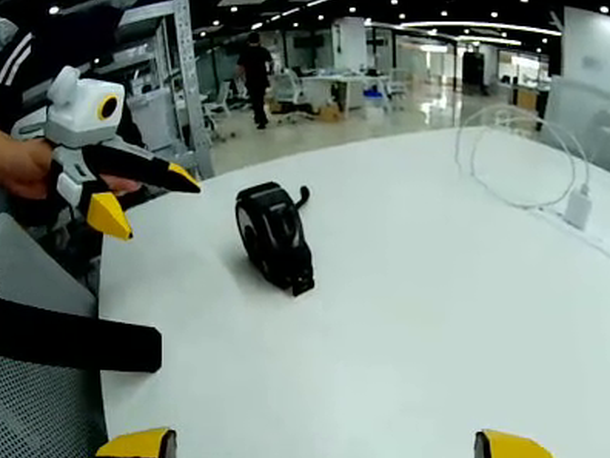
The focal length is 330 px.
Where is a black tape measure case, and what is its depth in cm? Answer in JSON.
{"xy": [268, 222], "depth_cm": 28.3}
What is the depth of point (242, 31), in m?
4.611
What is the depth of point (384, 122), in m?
3.889
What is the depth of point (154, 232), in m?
0.429
